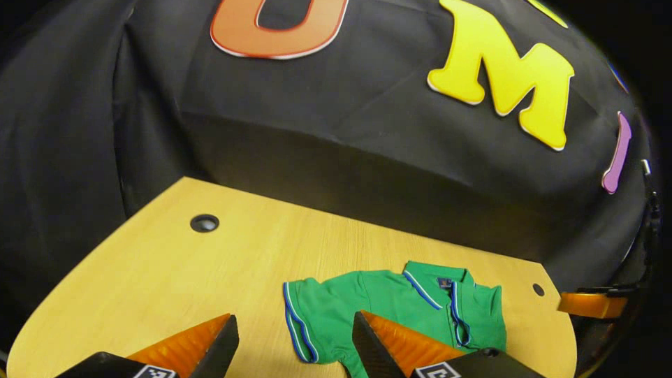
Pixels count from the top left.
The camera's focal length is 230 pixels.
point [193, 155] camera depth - 33 cm.
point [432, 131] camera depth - 32 cm.
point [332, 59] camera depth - 27 cm.
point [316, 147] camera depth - 33 cm.
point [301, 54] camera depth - 27 cm.
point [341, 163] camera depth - 35 cm.
